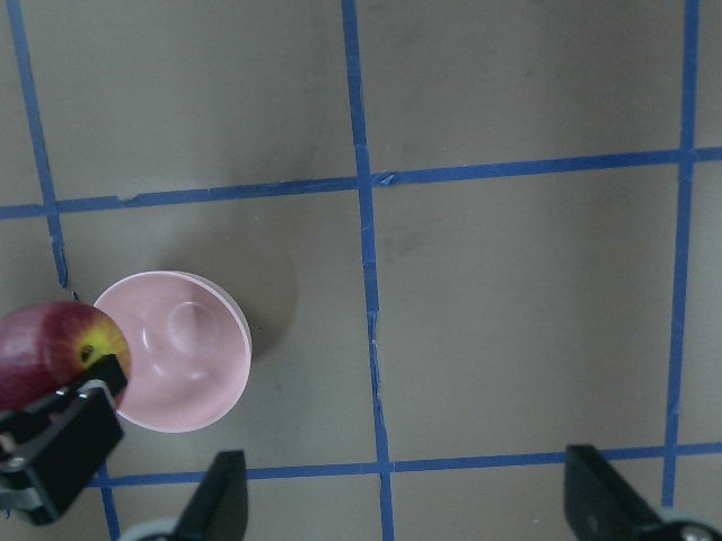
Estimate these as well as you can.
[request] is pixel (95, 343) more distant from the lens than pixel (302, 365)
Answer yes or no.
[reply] No
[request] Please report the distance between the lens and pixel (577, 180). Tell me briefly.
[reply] Depth: 38.8 cm.
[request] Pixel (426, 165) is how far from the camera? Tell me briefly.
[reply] 38.9 cm.
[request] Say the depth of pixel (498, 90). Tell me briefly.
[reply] Close to 37.6 cm.
